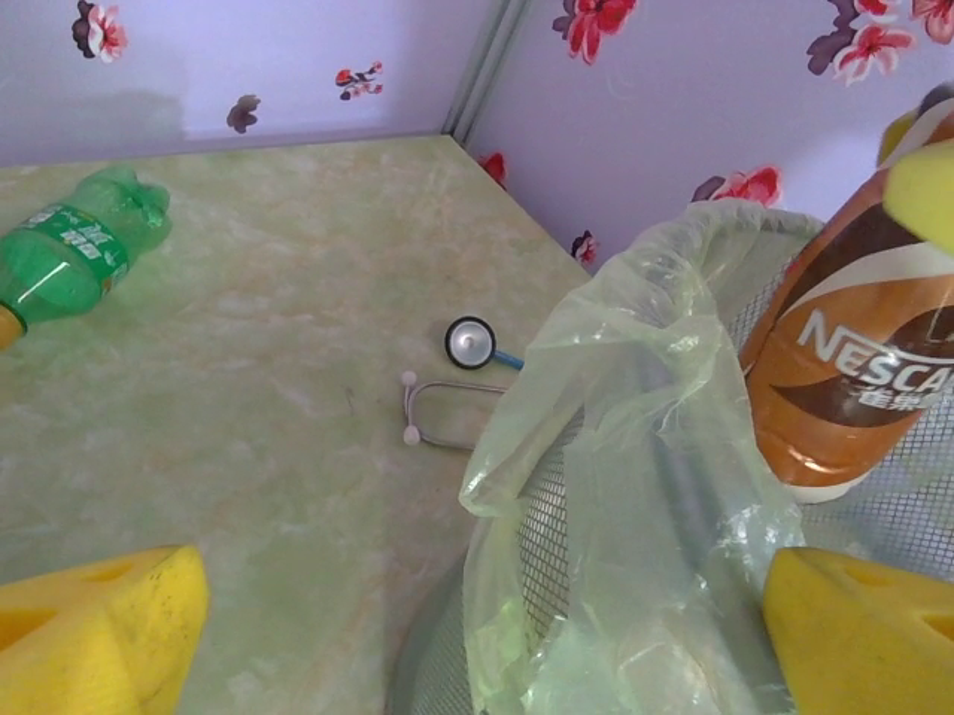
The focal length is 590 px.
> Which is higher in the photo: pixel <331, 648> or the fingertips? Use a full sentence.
The fingertips are higher in the photo.
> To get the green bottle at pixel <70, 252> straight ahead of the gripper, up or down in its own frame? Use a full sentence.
To aim directly at the green bottle at pixel <70, 252>, the end effector must shift, in its own frame, down.
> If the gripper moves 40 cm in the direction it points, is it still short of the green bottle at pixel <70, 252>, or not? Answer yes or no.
no
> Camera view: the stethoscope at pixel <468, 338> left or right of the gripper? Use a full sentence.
The stethoscope at pixel <468, 338> lies to the gripper's left.
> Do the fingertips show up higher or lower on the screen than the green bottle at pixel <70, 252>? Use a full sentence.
The fingertips are lower in the 2D image.
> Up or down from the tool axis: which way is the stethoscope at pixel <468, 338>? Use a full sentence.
In the tool frame, pointing straight at the stethoscope at pixel <468, 338> requires the gripper to move down.
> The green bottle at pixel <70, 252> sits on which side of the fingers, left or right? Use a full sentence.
Relative to the end effector, the green bottle at pixel <70, 252> falls on the left.
